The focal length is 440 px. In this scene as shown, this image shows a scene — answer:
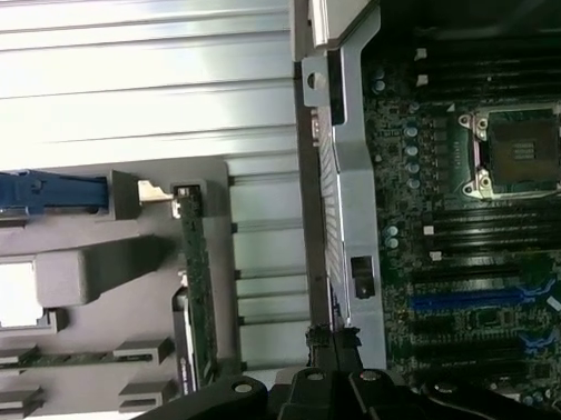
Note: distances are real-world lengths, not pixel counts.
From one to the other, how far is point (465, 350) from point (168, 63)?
1.125ft

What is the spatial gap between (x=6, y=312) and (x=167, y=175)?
0.557 ft

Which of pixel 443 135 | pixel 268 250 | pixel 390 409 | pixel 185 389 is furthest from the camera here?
pixel 268 250

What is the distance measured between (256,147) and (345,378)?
0.274m

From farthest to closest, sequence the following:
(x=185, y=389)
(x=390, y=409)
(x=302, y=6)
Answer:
(x=185, y=389) → (x=302, y=6) → (x=390, y=409)

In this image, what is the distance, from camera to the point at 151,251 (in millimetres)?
360

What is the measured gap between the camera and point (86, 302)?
0.234 metres

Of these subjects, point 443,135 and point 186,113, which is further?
point 186,113

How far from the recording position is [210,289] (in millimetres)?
351

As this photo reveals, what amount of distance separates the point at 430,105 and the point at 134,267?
0.258m

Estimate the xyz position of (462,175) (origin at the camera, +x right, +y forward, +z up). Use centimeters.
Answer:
(14.7, 34.4, 2.8)

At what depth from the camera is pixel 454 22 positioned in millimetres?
321

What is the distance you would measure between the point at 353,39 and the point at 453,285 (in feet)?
0.723

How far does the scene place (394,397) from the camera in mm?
99

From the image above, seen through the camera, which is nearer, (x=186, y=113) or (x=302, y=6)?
(x=302, y=6)

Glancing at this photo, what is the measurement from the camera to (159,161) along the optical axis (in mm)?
372

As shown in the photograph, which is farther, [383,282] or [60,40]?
[60,40]

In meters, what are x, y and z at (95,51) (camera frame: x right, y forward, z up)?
(-0.156, 0.379, 0.134)

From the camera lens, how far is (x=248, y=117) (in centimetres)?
37.1

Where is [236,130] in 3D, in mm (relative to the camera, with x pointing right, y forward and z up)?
(-36, 372, 67)

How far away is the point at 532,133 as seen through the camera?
1.113 ft

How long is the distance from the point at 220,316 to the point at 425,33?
0.916ft

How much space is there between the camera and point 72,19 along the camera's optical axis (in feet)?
1.247
